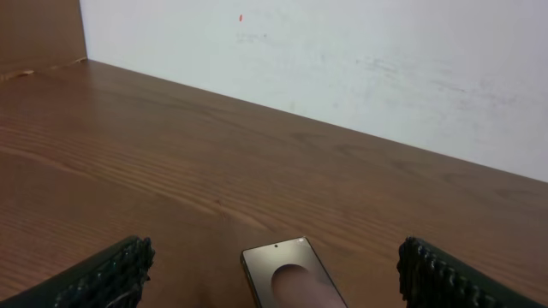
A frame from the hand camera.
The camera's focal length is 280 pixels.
### What's the approach distance from the fingertips to the phone, in metres?
0.109m

### how much to nudge the hand left or right for the phone
(in metres)
0.013m right

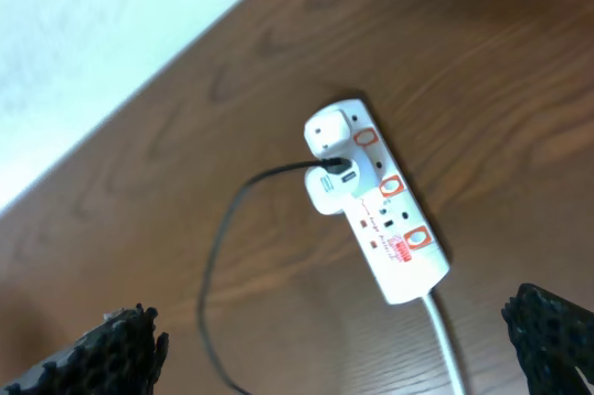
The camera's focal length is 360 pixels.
### What's the approach distance from the fingertips to the white adapter located at (367, 191), in metres?
0.225m

### how much to nudge the hand left or right for the white adapter located at (367, 191)
(in metres)
0.043m right

